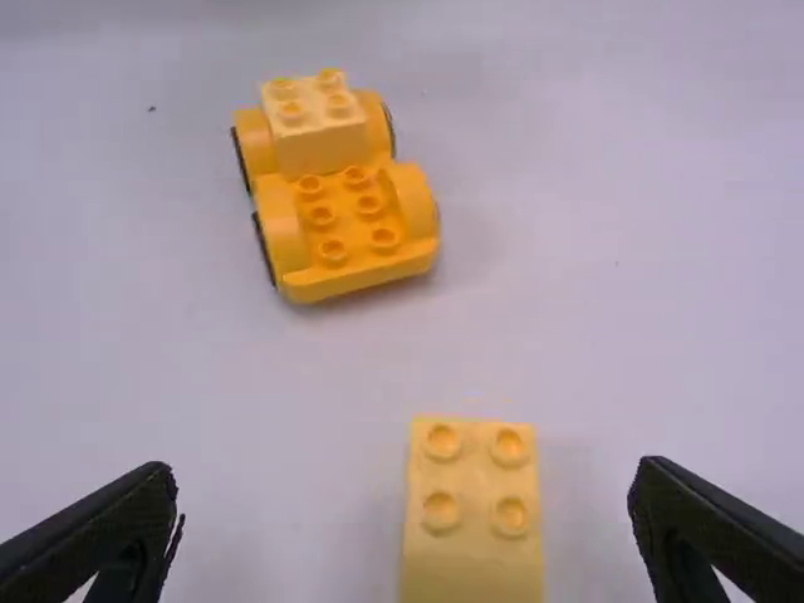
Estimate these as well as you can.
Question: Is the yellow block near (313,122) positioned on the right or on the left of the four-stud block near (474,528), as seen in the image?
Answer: Left.

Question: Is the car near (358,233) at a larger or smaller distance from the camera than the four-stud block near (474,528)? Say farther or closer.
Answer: Farther.

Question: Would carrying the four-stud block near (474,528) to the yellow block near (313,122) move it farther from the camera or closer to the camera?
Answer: Farther.

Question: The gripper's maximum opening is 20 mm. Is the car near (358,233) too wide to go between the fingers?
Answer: Yes.

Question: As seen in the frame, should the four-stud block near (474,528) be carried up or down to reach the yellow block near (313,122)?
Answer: Up.

